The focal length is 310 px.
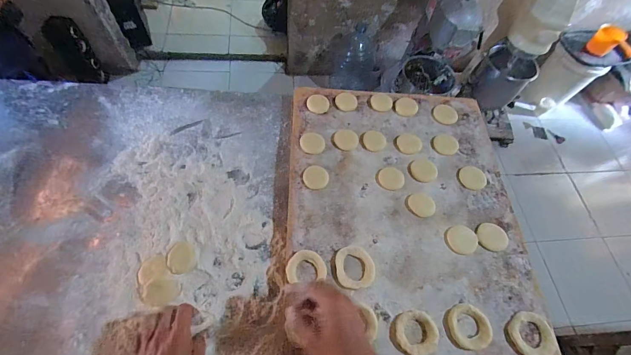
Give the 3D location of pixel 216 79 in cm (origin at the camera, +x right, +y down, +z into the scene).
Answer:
(-64.0, -63.2, 198.3)

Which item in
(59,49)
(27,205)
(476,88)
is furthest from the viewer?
(476,88)

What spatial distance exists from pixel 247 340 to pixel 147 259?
205 mm

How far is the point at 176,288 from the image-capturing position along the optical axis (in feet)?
1.579

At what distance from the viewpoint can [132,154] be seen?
23.53 inches

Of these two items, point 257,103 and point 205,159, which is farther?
point 257,103

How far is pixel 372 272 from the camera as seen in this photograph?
19.41 inches

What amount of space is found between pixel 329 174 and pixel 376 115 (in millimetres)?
191

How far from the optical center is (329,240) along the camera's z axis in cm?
52.0

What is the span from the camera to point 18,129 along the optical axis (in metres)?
0.594

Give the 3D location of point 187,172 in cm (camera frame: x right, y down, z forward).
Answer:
(-24.8, -1.0, 59.2)

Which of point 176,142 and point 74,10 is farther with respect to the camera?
point 74,10

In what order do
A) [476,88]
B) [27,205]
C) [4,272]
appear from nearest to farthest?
[4,272], [27,205], [476,88]

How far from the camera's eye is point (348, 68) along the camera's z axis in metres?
1.851

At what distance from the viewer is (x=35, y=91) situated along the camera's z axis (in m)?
0.642

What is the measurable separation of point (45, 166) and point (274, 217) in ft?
1.417

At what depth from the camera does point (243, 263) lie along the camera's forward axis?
518 millimetres

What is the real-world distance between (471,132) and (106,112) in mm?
774

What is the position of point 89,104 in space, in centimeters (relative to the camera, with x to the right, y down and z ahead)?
(-47.0, -15.2, 63.8)

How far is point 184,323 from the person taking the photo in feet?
1.277

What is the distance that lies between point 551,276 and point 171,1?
3025 mm

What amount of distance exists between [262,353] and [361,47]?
66.58 inches

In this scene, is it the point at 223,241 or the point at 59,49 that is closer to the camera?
the point at 223,241
